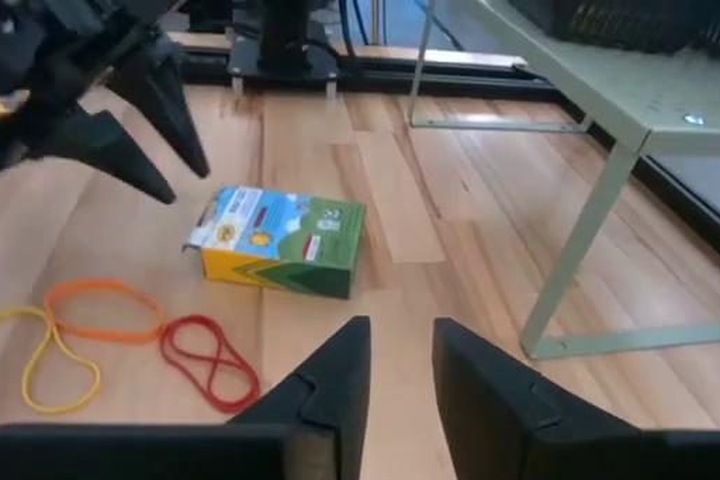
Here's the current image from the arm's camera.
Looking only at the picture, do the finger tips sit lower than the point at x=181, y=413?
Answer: No.
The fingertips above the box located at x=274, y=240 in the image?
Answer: No.
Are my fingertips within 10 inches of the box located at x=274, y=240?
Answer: Yes.
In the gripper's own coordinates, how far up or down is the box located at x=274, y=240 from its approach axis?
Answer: Down: 1.5 inches.
